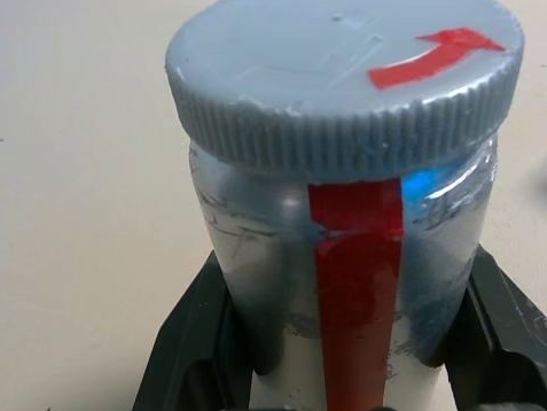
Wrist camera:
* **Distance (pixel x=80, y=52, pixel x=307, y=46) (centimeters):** 34.8
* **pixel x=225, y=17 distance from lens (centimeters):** 7.6
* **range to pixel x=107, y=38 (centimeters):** 38.4
